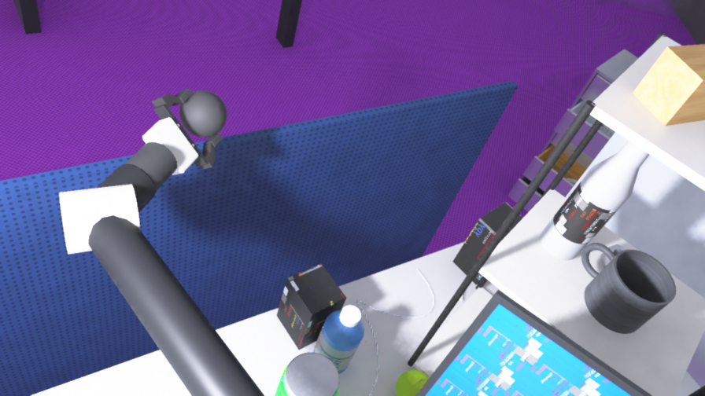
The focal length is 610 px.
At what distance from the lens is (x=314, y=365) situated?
2.832ft

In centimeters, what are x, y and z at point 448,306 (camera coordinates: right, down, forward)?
(14.2, 16.0, 90.1)

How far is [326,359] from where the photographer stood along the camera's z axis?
0.874 metres

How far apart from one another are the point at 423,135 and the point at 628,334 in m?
0.663

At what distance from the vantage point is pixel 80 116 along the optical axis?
94.77 inches

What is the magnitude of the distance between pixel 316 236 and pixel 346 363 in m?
0.515

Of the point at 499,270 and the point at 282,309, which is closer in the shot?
the point at 499,270

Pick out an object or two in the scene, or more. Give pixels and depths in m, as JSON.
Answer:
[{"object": "box", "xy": [308, 304], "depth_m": 0.935}, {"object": "ball", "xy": [203, 114], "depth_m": 0.841}, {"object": "bottle", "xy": [341, 336], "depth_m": 0.920}, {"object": "mug", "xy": [616, 296], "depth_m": 0.775}]

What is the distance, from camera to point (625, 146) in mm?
746

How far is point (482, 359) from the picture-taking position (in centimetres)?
66.9

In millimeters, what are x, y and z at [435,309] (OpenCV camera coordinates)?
(155, 209, 1132)

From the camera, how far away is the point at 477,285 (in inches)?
46.41

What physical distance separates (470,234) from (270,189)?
15.90 inches

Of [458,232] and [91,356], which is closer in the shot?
[91,356]

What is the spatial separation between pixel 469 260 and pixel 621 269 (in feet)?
1.219

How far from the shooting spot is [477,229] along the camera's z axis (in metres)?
1.131

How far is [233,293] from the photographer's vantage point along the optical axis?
1467mm

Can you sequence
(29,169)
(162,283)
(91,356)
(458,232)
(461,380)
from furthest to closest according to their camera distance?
(458,232) → (29,169) → (91,356) → (461,380) → (162,283)
